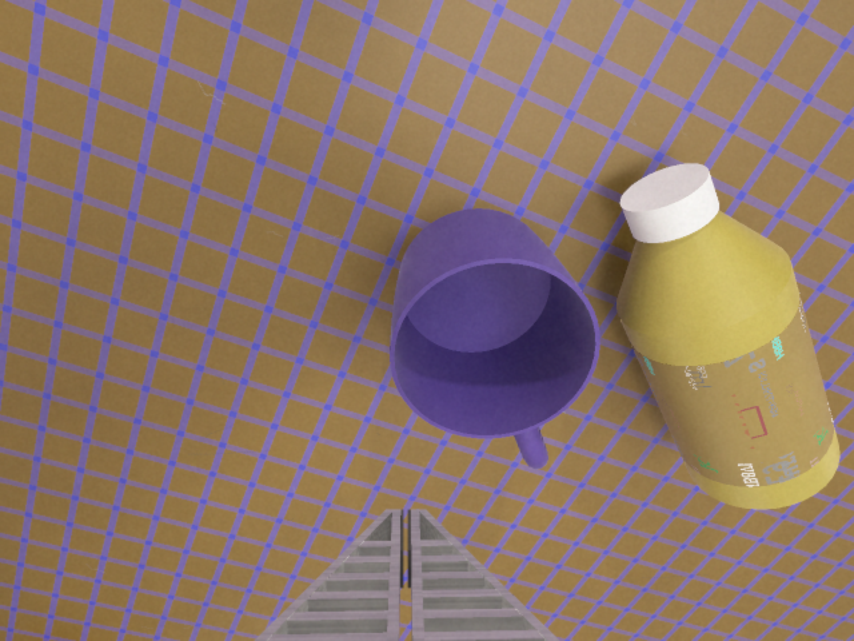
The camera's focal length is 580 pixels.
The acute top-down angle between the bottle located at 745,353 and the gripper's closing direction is 60°.
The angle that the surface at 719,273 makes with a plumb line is 57°.
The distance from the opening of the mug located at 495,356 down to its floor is 5.4 centimeters.
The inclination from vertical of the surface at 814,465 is 70°.
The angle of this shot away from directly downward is 29°.
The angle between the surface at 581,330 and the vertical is 2°.
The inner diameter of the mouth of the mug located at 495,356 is 6.9 centimeters.
